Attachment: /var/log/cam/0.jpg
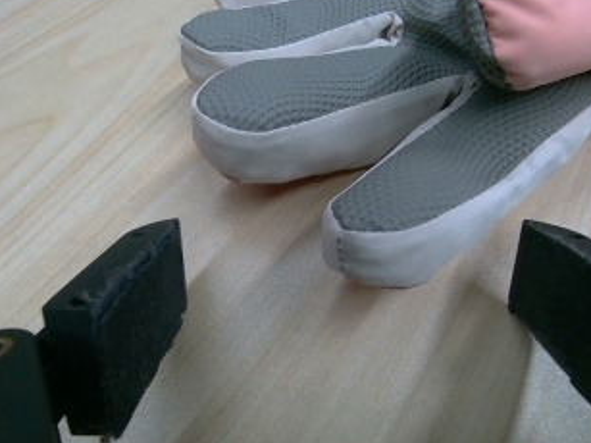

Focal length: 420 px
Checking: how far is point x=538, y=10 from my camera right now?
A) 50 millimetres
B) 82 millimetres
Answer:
B)
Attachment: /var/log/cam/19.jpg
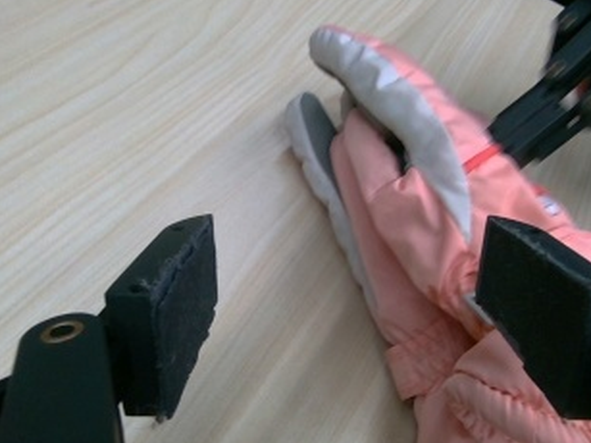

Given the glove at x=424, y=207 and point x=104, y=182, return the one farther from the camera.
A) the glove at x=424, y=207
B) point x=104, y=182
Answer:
B)
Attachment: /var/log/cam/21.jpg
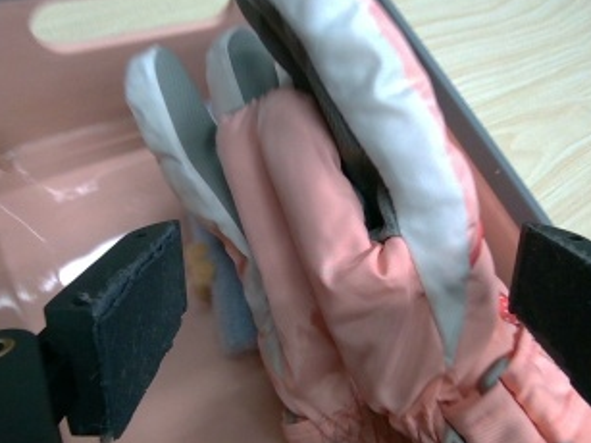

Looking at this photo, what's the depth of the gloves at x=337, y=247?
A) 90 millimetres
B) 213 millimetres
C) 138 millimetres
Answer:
A)
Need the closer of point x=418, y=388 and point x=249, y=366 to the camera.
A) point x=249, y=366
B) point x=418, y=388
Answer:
B)
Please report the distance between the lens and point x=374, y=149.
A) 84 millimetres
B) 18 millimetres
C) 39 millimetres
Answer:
A)
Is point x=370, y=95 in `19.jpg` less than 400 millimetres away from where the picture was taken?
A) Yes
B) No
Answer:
A)
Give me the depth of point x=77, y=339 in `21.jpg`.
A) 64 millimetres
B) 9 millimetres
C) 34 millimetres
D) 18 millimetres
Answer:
A)
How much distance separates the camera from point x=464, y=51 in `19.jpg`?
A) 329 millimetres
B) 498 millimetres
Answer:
A)
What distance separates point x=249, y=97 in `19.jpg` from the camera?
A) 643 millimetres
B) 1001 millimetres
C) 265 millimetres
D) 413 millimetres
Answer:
C)
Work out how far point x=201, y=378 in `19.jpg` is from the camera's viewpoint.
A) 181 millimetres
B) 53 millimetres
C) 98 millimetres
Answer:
A)
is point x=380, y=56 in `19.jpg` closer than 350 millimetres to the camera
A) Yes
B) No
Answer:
A)
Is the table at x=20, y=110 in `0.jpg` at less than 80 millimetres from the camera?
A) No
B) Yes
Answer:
A)
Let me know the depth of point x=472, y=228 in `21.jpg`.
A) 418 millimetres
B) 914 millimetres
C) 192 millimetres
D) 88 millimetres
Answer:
D)
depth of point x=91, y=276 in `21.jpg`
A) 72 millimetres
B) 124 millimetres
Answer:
A)
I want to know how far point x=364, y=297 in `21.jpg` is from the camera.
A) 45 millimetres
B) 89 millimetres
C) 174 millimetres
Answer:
B)
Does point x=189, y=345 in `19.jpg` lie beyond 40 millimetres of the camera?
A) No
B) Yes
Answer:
B)
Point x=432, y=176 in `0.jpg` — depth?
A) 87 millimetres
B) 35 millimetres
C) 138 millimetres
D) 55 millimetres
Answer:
A)
